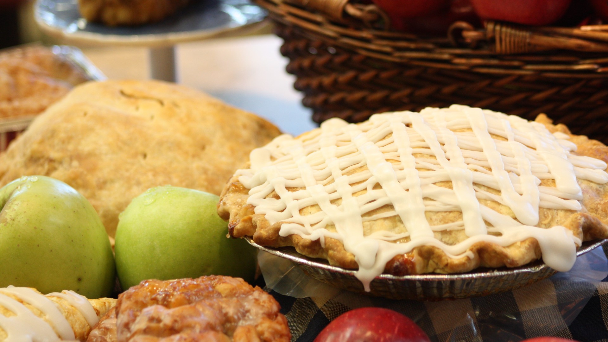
the green apple @ x=177, y=239 size along longest axis (m) = 0.089
depth at the glazed pastry @ x=194, y=312 (m) = 0.406
the green apple @ x=177, y=239 depth value (m) = 0.505
point-to-point distance the glazed pastry @ x=194, y=312–the green apple @ x=177, y=239 (m) = 0.105
